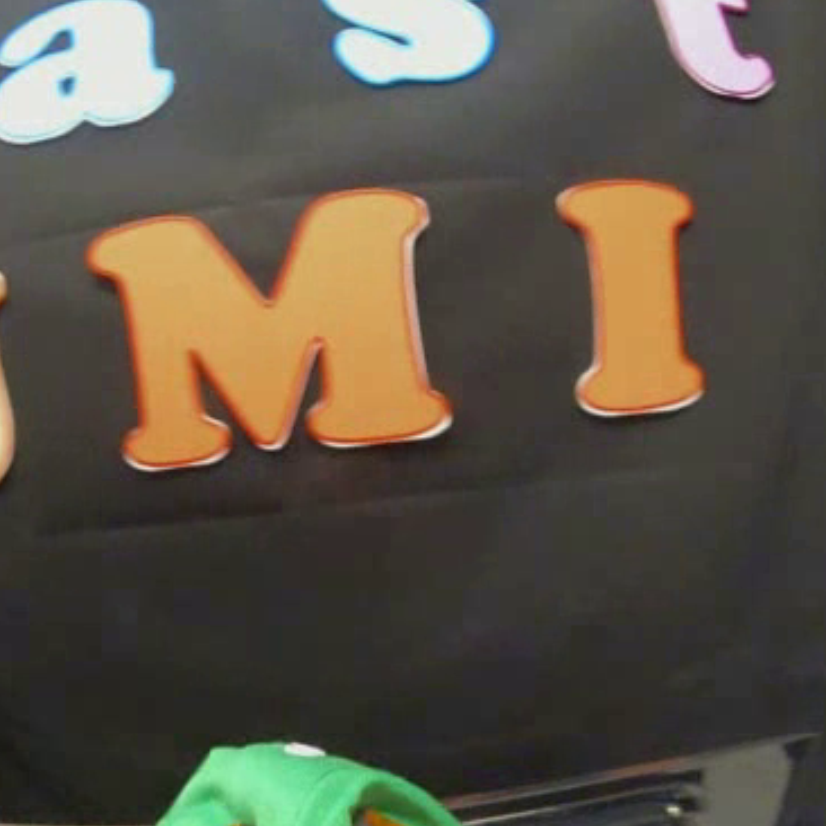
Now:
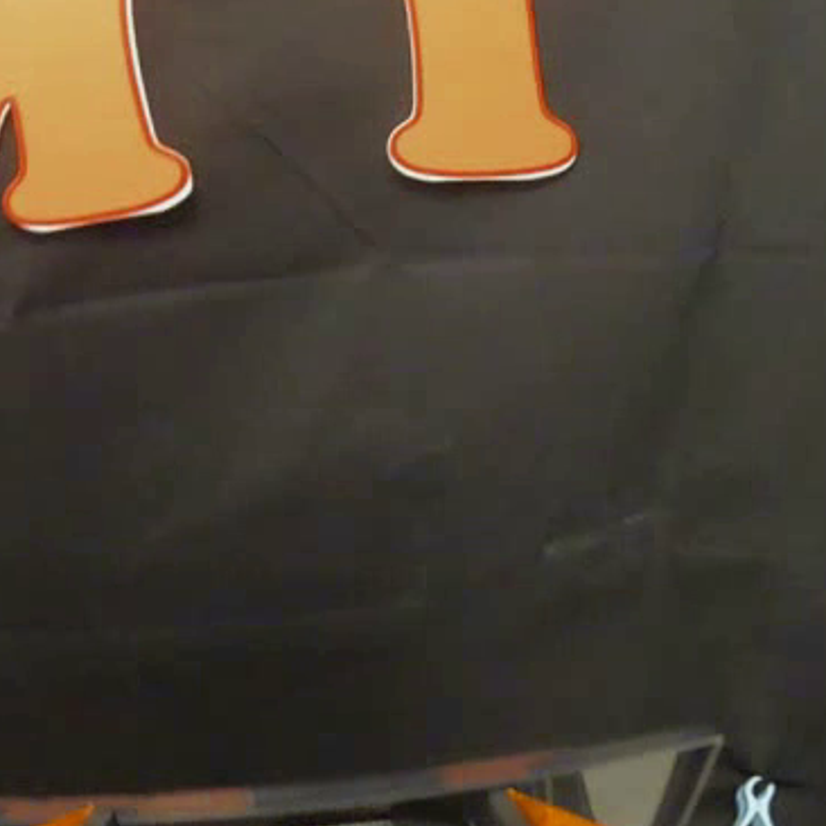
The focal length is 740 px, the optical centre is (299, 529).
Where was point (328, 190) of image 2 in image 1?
[534, 418]
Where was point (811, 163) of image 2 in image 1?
out of view
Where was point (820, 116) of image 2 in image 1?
out of view
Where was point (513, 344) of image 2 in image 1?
[656, 530]
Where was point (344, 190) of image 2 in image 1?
[545, 418]
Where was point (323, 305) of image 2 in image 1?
[531, 507]
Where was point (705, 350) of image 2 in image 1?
[785, 524]
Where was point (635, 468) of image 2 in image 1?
[737, 614]
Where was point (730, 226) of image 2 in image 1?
[802, 431]
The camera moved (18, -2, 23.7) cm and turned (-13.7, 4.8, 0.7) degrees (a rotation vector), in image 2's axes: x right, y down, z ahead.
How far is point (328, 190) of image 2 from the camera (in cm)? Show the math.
Same point in image 1: (534, 418)
Lens distortion: too large to triangulate
Depth by eye ≈ 53.3 cm
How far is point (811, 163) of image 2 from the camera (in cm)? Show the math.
Same point in image 1: out of view, so can't triangulate
Depth by eye ≈ 49.8 cm
